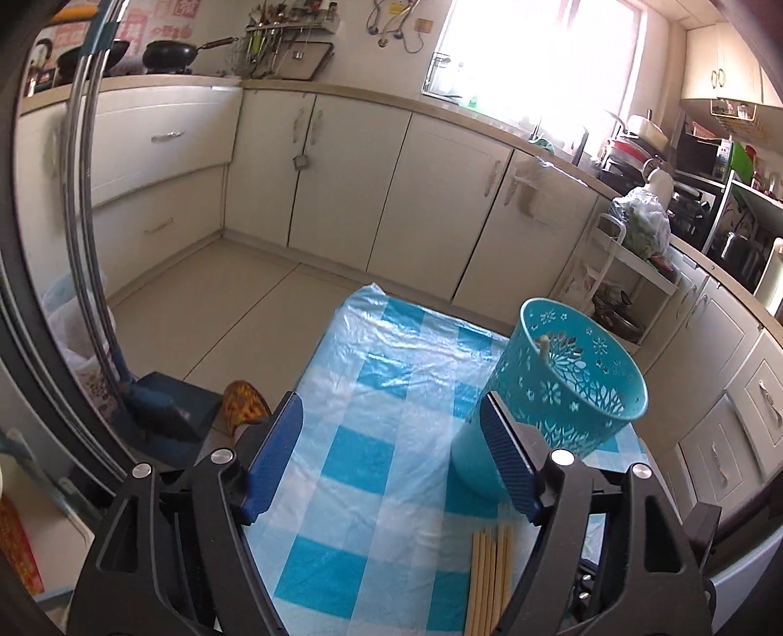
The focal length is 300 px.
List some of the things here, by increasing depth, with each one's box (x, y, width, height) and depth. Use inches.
- teal plastic basket: [451, 298, 197, 203], 10.1 in
- white rolling cart: [578, 213, 100, 142], 28.4 in
- white plastic bag: [559, 261, 36, 55], 35.8 in
- silver padlock: [293, 154, 17, 18], 39.5 in

